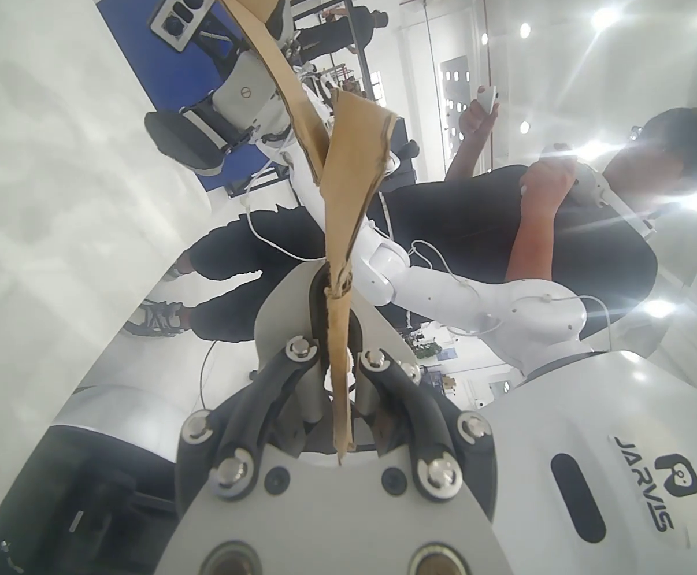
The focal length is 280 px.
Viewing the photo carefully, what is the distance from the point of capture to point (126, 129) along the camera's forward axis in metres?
0.37

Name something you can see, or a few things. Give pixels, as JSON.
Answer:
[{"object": "white shell", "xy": [653, 488]}]

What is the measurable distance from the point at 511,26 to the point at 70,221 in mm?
6981

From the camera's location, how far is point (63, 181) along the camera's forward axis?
0.27m

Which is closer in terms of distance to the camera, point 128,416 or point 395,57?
point 128,416

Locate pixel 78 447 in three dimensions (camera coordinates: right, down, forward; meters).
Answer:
(-0.577, 0.342, 0.525)

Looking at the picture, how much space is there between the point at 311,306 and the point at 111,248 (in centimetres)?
35.1

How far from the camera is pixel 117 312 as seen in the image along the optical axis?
30.6 cm

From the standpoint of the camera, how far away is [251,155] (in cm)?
61.1

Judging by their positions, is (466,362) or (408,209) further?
(466,362)

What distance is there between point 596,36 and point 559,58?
593mm

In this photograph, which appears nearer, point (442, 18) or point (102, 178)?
point (102, 178)

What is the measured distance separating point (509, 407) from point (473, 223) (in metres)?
0.42

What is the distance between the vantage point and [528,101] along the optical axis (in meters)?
4.74

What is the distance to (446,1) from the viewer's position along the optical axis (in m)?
5.06

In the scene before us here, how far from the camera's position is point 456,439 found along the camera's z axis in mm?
69

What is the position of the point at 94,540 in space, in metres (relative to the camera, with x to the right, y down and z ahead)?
(-0.537, 0.536, 0.498)

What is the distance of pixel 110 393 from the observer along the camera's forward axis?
60.4 centimetres
